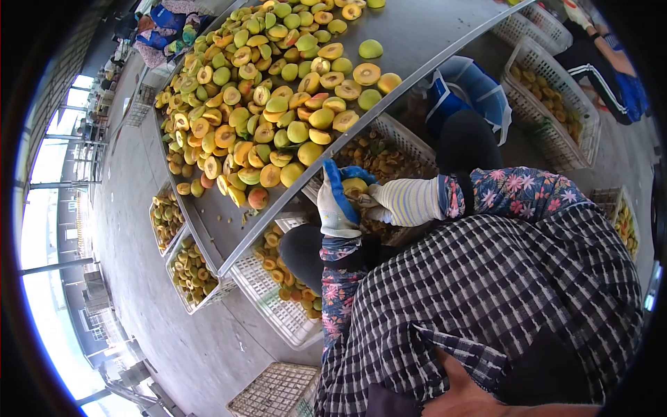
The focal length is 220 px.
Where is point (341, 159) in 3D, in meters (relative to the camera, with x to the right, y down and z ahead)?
(-0.003, -0.235, 0.929)

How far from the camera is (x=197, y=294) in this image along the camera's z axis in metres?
0.944

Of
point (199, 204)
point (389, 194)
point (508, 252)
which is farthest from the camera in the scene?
point (199, 204)

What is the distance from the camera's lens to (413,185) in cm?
31.8

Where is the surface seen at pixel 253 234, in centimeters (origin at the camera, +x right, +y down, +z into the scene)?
(-23.1, 5.5, 52.1)

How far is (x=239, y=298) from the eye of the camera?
117.6 centimetres

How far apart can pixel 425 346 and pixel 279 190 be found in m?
0.511

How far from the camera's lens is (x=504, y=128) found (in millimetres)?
486

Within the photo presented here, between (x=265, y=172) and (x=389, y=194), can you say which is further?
(x=265, y=172)

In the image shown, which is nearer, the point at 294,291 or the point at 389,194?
the point at 389,194

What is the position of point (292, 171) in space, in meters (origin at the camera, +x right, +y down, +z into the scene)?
(-0.123, -0.101, 0.509)

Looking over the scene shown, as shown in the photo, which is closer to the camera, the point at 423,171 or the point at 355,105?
the point at 355,105

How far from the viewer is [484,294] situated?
0.166 meters

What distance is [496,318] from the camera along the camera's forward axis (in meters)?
0.137

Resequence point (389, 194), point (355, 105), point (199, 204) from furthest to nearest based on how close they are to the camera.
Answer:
point (199, 204) > point (355, 105) > point (389, 194)

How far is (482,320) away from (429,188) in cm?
20.3

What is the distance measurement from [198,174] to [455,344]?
908 millimetres

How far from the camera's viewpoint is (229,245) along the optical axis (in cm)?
62.8

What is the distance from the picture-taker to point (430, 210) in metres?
0.296

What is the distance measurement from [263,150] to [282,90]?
18.7cm

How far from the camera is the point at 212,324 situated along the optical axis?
4.115 feet

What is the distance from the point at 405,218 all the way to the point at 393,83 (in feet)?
1.113

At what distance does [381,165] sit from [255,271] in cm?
73.2
